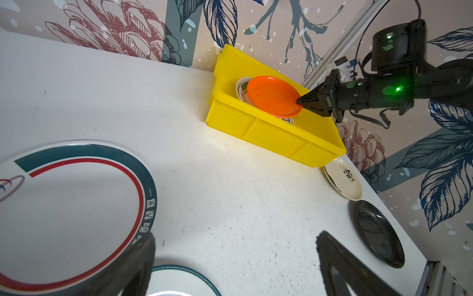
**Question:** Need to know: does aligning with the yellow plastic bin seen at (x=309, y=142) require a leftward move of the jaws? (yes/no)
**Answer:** No.

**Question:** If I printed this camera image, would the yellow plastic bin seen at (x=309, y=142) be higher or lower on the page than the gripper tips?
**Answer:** Higher.

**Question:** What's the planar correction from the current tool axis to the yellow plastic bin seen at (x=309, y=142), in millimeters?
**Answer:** Right by 184 mm / down by 88 mm.

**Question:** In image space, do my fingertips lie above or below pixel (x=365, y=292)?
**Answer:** Above.

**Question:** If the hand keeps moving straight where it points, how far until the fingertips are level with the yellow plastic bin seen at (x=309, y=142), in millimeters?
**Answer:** Approximately 298 mm.

